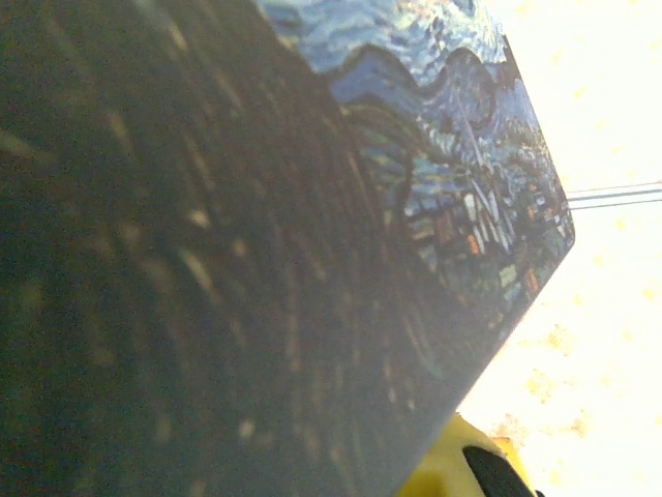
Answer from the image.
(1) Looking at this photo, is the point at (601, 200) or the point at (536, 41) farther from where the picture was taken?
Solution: The point at (601, 200) is more distant.
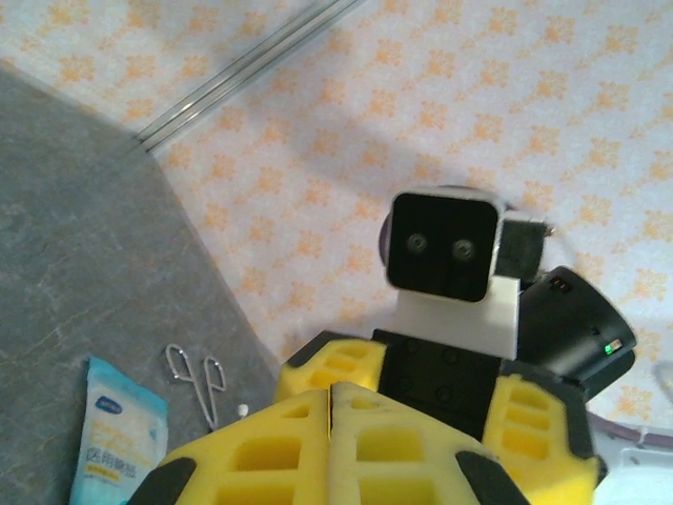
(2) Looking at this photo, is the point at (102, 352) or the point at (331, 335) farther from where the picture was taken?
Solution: The point at (102, 352) is more distant.
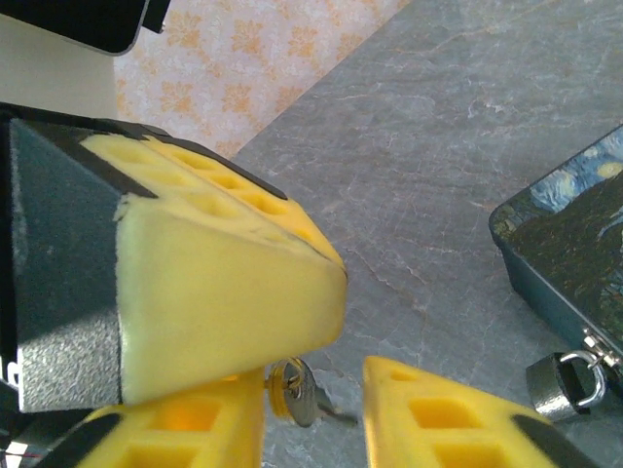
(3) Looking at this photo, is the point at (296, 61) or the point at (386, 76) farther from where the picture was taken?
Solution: The point at (296, 61) is more distant.
